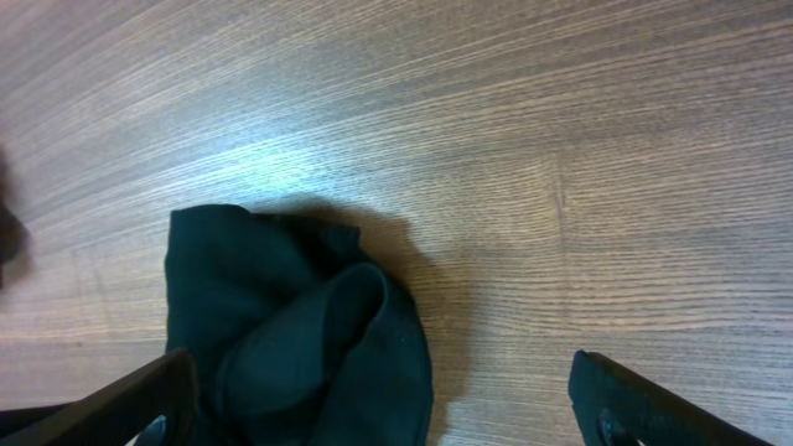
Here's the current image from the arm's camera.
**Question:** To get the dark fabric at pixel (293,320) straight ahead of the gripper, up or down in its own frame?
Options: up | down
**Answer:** down

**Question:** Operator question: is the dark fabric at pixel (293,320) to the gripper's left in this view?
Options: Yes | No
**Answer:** Yes

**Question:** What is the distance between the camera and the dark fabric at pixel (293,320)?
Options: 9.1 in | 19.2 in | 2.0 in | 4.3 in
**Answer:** 9.1 in

